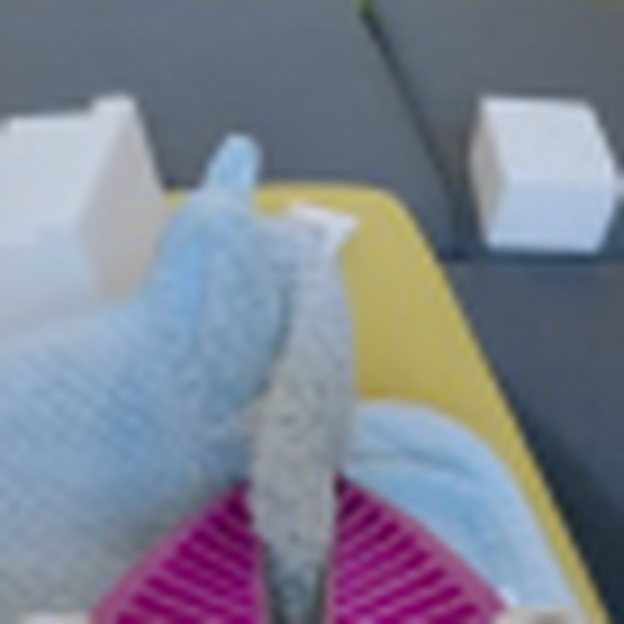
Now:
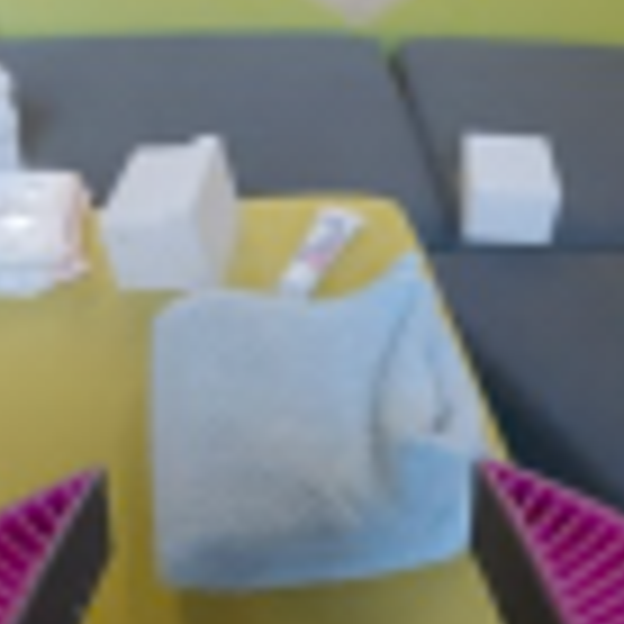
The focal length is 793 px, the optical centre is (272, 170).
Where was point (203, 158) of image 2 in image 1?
[106, 133]
